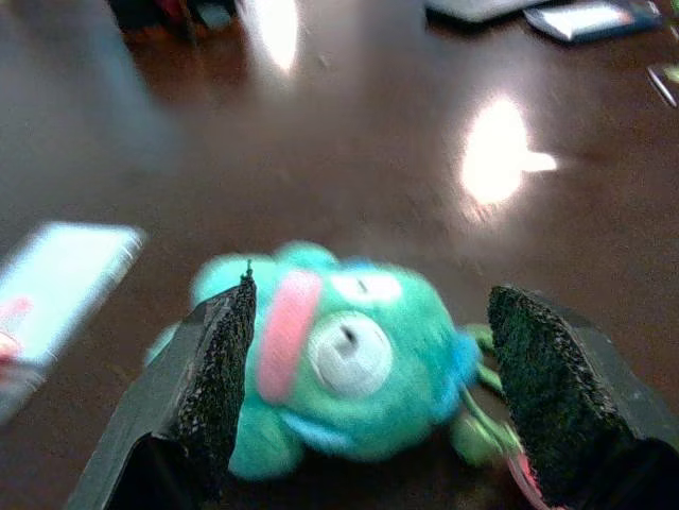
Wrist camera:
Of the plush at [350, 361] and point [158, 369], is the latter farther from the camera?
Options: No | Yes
No
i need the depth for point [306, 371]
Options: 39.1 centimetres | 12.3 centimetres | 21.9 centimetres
12.3 centimetres
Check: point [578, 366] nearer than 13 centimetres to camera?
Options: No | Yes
Yes
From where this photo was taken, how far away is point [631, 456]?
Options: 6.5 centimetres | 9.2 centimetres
6.5 centimetres
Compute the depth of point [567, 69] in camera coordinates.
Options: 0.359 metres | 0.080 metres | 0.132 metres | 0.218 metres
0.359 metres
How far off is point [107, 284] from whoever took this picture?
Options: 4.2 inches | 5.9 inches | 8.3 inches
8.3 inches
